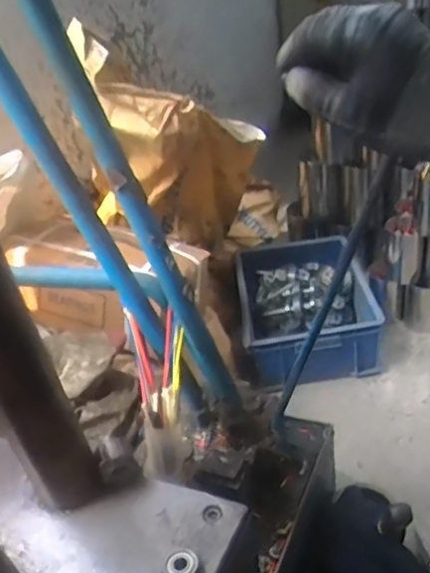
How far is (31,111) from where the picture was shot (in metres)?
0.561

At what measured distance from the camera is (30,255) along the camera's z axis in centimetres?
113.4

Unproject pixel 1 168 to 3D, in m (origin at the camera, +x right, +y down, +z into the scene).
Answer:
(-0.369, -0.201, 1.102)

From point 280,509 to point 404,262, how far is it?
78.4 centimetres

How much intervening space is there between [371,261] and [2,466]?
1016mm

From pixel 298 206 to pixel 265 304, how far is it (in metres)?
0.405

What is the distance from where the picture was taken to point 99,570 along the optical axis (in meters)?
0.524

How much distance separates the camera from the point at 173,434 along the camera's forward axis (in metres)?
0.666

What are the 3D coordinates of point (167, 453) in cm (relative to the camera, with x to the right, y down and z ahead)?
(-5.4, 18.7, 65.5)

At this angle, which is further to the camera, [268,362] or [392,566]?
[268,362]

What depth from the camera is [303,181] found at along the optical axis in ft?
5.175

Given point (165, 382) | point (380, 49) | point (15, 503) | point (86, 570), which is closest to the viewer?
point (380, 49)

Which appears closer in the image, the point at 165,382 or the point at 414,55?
the point at 414,55

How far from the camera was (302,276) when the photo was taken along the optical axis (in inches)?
55.68

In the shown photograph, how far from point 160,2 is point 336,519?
1403mm

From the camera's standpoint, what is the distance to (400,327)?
140.9cm

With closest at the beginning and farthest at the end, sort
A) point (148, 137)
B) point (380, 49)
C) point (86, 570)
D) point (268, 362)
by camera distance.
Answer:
1. point (380, 49)
2. point (86, 570)
3. point (148, 137)
4. point (268, 362)

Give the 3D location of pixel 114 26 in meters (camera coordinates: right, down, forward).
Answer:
(-0.237, -0.622, 1.547)

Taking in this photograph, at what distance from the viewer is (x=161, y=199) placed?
1.271m

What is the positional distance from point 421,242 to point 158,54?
35.68 inches

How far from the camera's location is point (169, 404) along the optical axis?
671 millimetres

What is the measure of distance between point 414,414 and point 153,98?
77.9 cm

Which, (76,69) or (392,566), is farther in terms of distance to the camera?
(392,566)
